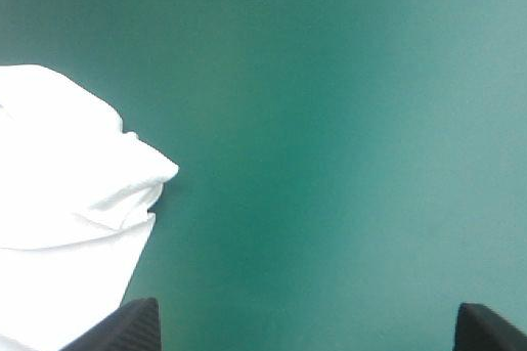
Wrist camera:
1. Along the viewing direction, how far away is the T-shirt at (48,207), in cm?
Relative to the camera, the T-shirt at (48,207) sits at a depth of 40.6 centimeters.
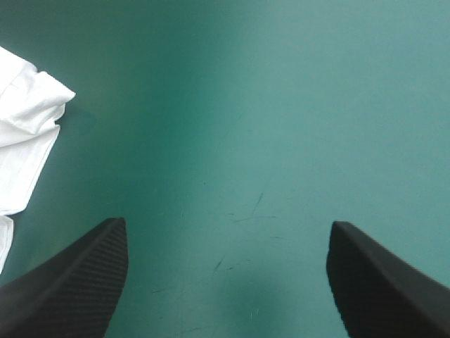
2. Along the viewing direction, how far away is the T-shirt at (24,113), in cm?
Relative to the camera, the T-shirt at (24,113) sits at a depth of 40.0 centimeters.
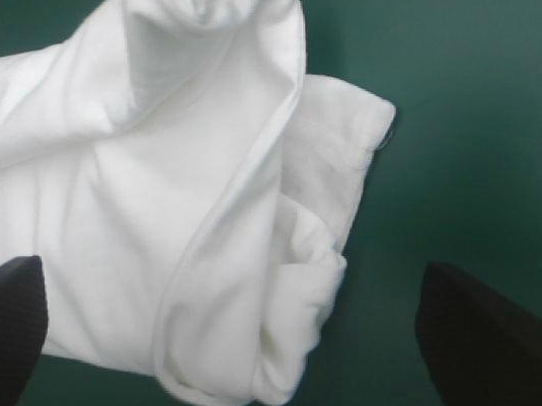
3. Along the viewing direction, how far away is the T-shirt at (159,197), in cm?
Relative to the camera, the T-shirt at (159,197) sits at a depth of 17.5 centimeters.
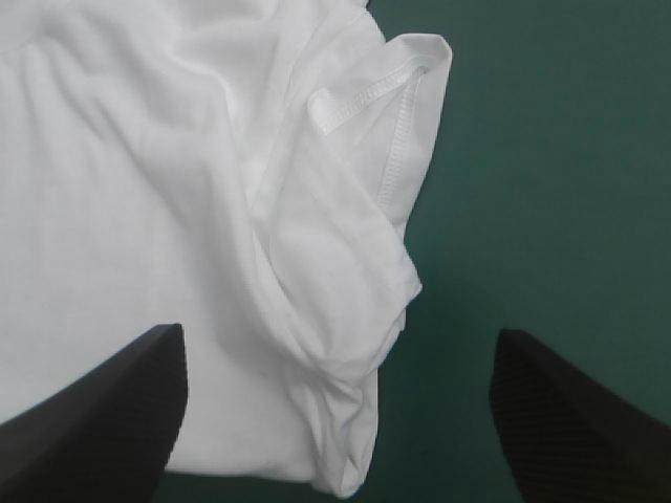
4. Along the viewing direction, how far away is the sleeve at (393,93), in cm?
Relative to the camera, the sleeve at (393,93) sits at a depth of 26.3 centimeters.
